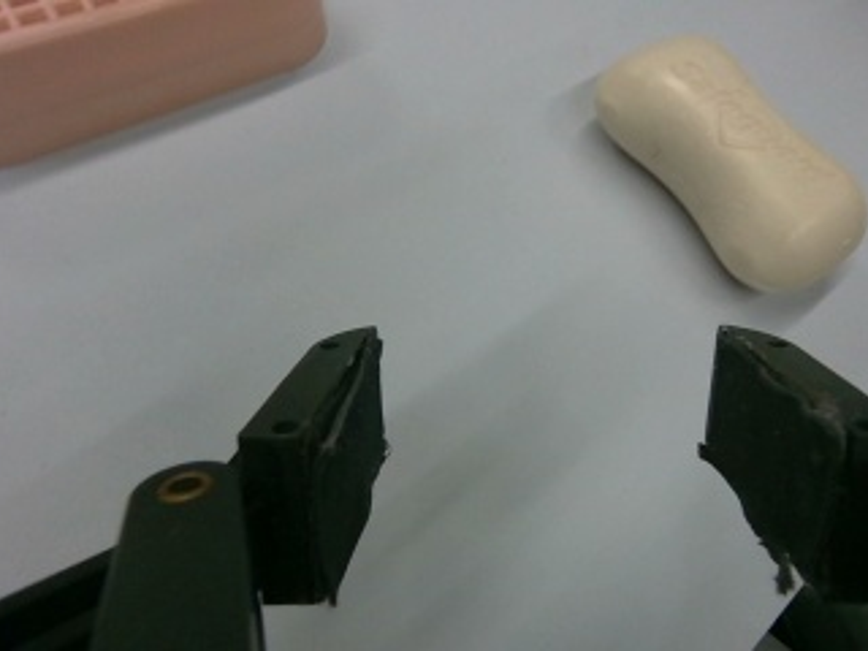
### If the left and right halves of the photo were swapped, would the soap bar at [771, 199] end up in the right half?
no

### Would the soap bar mostly fit inside a crop of the image's right half?
yes

